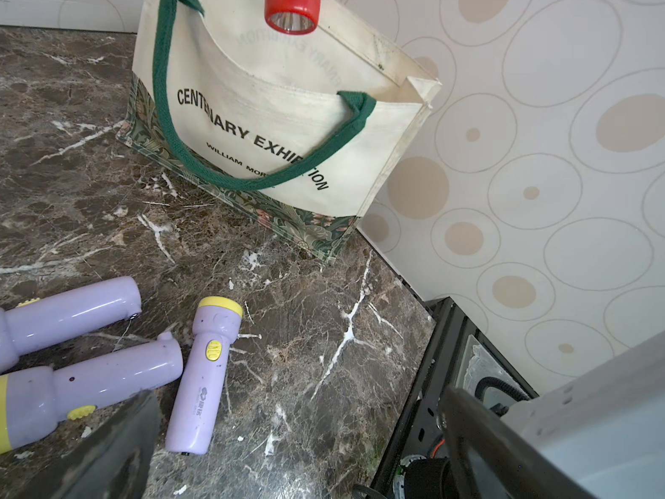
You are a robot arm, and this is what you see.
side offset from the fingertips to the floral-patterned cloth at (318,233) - 28 mm to the right
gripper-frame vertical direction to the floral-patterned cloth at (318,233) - down
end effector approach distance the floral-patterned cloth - 309 mm
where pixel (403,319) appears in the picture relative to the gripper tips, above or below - above
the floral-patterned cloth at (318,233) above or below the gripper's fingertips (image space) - above
